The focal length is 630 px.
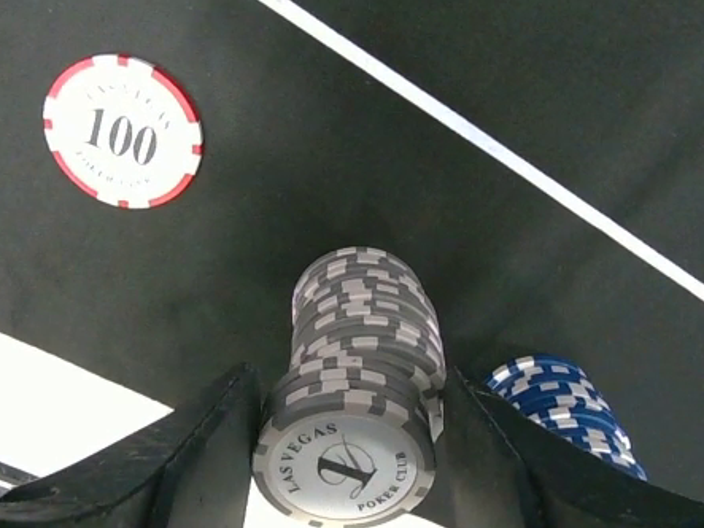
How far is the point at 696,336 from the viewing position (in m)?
0.197

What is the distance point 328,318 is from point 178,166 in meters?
0.059

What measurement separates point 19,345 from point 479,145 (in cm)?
15.5

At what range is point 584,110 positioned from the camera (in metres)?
0.163

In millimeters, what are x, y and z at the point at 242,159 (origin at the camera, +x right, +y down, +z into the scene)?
(-29, -28, 170)

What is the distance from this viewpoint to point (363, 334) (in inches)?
5.62

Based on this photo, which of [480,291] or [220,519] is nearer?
[220,519]

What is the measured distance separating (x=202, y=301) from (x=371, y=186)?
0.206ft

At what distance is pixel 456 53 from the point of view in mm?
157

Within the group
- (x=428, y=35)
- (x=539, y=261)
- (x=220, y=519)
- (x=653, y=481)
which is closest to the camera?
(x=220, y=519)

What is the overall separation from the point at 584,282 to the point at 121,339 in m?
0.145

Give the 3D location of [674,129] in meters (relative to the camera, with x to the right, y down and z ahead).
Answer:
(0.085, -0.036, 0.165)

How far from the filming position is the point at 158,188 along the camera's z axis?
0.171m

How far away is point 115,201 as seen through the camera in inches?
6.81

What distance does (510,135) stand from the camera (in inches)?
6.56

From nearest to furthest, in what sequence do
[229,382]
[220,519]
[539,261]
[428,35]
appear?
1. [220,519]
2. [229,382]
3. [428,35]
4. [539,261]

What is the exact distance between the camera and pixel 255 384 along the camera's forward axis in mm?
137

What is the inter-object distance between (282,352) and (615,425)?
104 mm

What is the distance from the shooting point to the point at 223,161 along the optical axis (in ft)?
0.559

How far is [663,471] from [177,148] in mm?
204

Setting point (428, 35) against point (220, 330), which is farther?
point (220, 330)

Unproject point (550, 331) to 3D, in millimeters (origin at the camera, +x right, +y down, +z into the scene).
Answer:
(63, 21, 196)

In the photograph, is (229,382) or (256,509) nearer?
(229,382)
